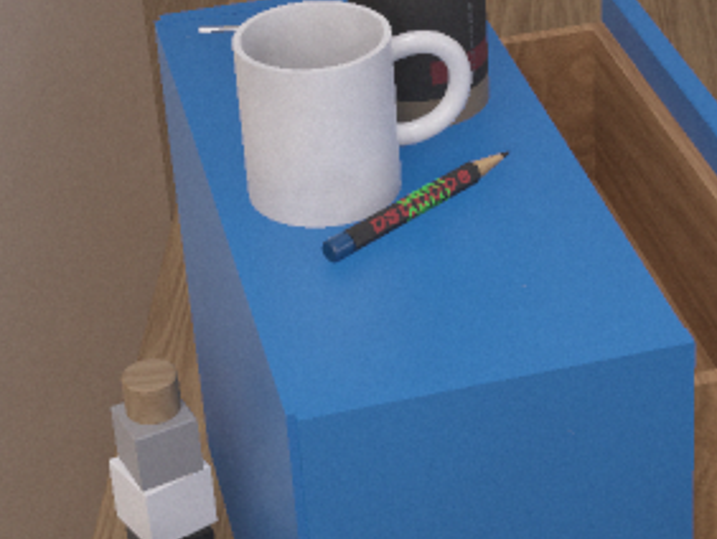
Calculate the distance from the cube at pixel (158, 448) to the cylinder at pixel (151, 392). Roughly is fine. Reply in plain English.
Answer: Going straight from the cube at pixel (158, 448) to the cylinder at pixel (151, 392) covers 29mm.
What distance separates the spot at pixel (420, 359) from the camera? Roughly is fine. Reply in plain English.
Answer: Along the camera's viewing axis, the spot at pixel (420, 359) is 852mm out.
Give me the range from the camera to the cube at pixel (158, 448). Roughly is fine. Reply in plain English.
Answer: Seen from the camera, the cube at pixel (158, 448) lies at a depth of 1036mm.
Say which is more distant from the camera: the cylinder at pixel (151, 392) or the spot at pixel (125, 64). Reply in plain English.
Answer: When the cylinder at pixel (151, 392) and the spot at pixel (125, 64) are compared by camera distance, the farther is the spot at pixel (125, 64).
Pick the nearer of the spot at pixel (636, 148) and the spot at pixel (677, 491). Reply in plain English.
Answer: Comparing the spot at pixel (636, 148) and the spot at pixel (677, 491), the smaller distance from the camera belongs to the spot at pixel (677, 491).
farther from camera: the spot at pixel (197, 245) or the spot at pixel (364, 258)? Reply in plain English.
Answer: Given the spot at pixel (197, 245) and the spot at pixel (364, 258), the farther one from the lens is the spot at pixel (197, 245).
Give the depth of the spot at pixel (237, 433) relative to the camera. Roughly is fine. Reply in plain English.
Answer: From where the picture was taken, the spot at pixel (237, 433) is about 1054mm away.
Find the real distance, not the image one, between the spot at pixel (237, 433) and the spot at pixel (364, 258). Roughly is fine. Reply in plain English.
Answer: The straight-line distance between the spot at pixel (237, 433) and the spot at pixel (364, 258) is 172mm.
